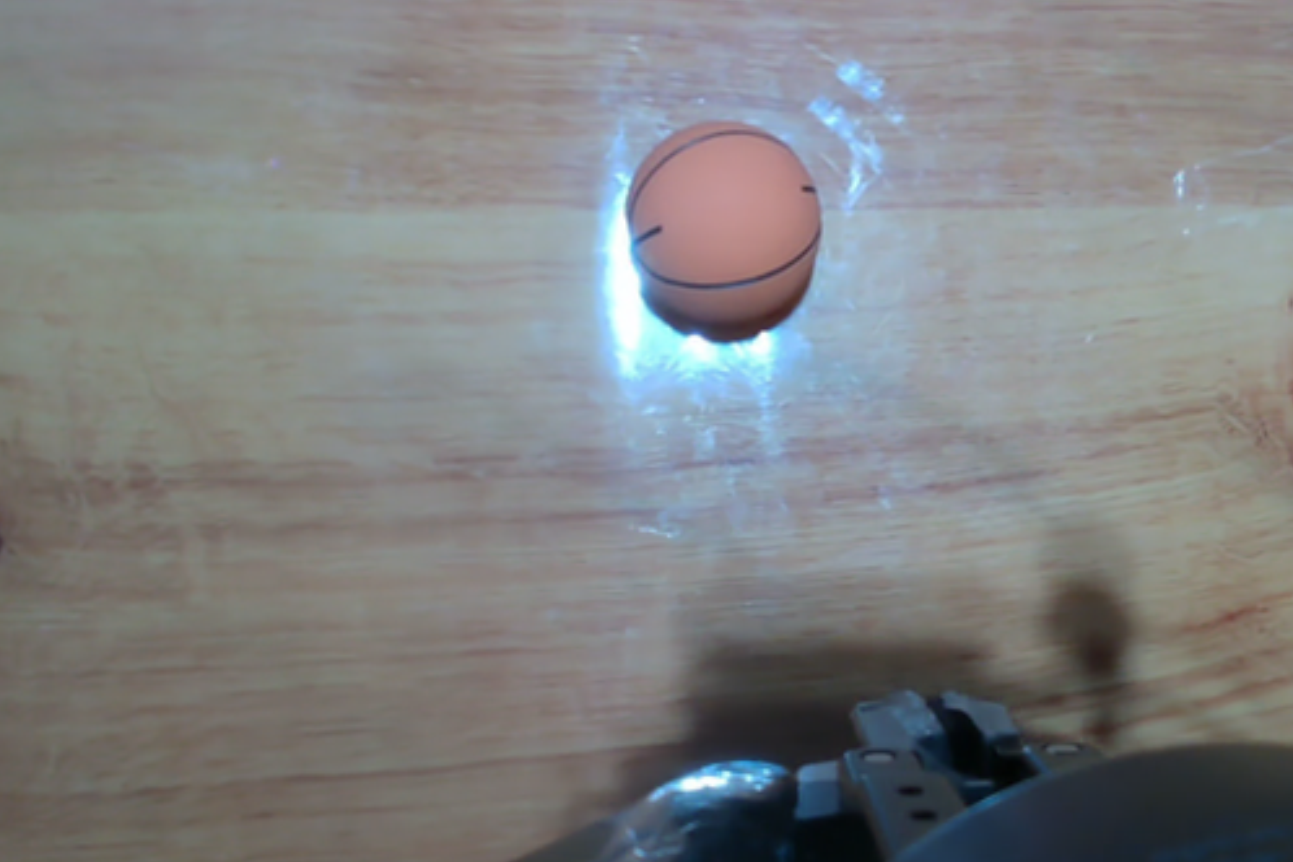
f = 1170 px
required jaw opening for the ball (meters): 0.055
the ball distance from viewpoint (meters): 0.333
